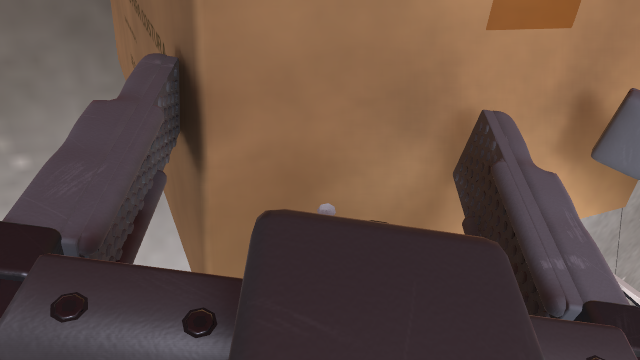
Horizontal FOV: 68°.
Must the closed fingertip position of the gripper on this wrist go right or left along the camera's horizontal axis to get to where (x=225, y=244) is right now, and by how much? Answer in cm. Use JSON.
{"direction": "left", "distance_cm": 3.4}

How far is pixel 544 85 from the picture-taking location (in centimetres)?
18.8

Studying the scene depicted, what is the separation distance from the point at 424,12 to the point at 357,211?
7.3 cm

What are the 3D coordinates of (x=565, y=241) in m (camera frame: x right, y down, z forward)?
(0.056, 0.014, 0.109)

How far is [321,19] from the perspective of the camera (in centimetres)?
13.4

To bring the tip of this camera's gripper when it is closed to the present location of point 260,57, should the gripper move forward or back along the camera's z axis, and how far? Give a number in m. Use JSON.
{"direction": "back", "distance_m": 0.025}

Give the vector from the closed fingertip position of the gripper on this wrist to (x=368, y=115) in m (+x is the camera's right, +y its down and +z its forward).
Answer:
(0.014, -0.002, 0.001)

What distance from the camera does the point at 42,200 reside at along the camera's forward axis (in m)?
0.091

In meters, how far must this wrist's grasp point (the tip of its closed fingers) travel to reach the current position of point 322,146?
0.009

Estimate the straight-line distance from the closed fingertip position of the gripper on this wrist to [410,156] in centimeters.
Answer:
3.8

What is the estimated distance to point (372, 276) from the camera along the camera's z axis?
2.01 inches

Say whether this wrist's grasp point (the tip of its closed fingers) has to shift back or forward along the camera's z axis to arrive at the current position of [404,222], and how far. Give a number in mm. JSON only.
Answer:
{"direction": "forward", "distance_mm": 36}

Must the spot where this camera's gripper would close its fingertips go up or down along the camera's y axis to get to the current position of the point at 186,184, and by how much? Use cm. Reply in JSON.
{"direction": "down", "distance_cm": 2.1}

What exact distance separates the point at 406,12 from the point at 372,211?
7.3cm

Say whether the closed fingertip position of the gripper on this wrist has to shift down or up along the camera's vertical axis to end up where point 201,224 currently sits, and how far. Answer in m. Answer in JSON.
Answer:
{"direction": "down", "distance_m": 0.034}

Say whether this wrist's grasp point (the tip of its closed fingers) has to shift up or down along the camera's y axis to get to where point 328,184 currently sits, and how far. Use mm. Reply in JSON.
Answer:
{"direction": "down", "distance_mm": 21}

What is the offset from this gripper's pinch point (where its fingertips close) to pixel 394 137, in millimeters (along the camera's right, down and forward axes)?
(24, 5, 11)

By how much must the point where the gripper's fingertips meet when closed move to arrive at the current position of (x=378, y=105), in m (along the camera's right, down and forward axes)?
(0.017, -0.005, 0.001)

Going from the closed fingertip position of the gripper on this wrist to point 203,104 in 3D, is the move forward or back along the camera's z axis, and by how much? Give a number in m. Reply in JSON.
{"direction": "back", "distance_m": 0.024}

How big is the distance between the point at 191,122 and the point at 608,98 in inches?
7.06
